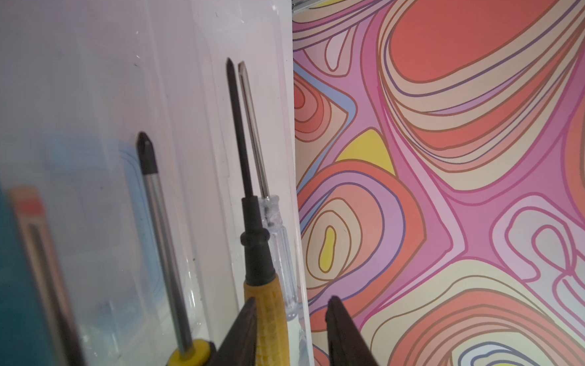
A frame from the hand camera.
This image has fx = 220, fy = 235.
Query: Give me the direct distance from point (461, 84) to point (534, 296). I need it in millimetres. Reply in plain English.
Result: The vector from point (461, 84) to point (534, 296) has a length of 323 mm.
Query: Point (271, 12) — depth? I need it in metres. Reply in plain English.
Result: Point (271, 12) lies at roughly 0.370 m from the camera.
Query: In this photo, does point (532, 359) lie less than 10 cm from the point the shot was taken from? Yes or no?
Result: no
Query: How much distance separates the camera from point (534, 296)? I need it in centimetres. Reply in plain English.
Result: Measured from the camera, point (534, 296) is 33.1 cm away.
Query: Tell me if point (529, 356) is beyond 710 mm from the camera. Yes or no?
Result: no
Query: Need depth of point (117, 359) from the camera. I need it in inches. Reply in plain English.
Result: From the viewpoint of this photo, point (117, 359) is 6.2 in away.
